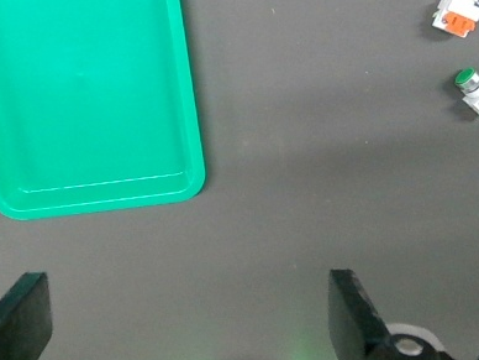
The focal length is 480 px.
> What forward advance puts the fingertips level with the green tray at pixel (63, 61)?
Approx. 40.0 centimetres.
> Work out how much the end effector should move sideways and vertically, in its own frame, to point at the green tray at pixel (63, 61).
Move 17.3 centimetres to the left and 9.7 centimetres up.
